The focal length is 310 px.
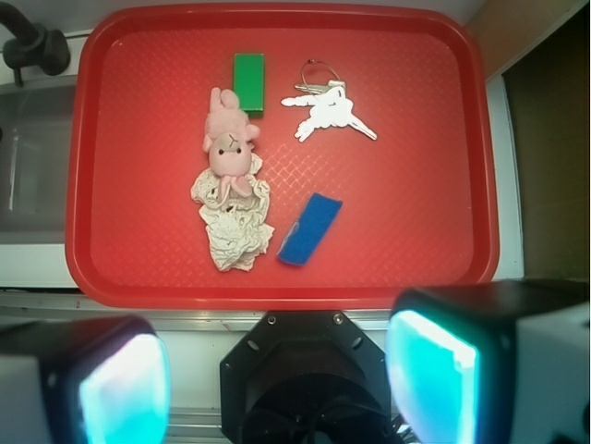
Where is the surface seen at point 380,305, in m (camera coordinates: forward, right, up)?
(0.282, 0.094, -0.074)

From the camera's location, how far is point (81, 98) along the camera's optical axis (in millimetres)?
299

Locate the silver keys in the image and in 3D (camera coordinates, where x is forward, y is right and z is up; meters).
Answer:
(331, 111), at (0.312, 0.053, 0.118)

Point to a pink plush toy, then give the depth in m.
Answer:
(228, 139), 0.280 m

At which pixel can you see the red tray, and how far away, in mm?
[406,232], 304 mm

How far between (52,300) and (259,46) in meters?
0.348

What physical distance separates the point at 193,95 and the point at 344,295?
25.4 cm

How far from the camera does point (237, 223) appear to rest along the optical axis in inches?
11.37

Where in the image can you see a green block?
(247,83)

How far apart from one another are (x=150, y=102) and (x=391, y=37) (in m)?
0.270

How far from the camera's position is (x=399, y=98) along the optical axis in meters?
0.316

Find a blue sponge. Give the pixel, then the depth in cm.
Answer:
(309, 228), 29.2 cm

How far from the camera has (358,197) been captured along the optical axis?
0.307 meters

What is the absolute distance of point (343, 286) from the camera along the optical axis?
0.977 ft

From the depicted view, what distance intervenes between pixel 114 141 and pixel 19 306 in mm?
206

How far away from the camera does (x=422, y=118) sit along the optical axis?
314 mm

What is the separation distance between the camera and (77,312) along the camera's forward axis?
302 mm

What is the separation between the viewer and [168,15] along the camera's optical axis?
308mm

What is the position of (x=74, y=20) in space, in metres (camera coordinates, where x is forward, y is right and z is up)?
(0.316, -0.235, 0.234)

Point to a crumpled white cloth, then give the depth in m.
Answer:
(233, 221), 0.288 m
